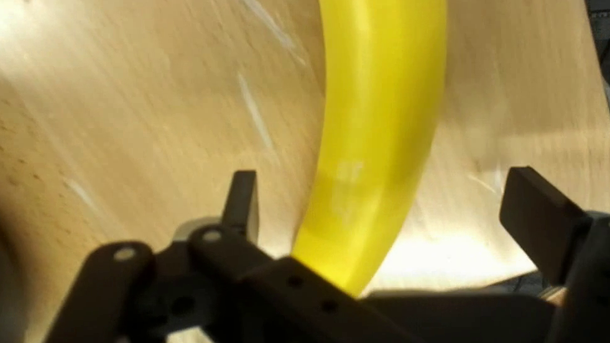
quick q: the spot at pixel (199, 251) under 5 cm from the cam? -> no
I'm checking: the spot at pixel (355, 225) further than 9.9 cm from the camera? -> yes
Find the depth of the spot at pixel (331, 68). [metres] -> roughly 0.156 m
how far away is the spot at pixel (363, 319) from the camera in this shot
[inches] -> roughly 3.0 in
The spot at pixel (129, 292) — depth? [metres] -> roughly 0.092 m
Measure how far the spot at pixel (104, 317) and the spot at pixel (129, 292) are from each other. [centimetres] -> roughly 0.8 cm
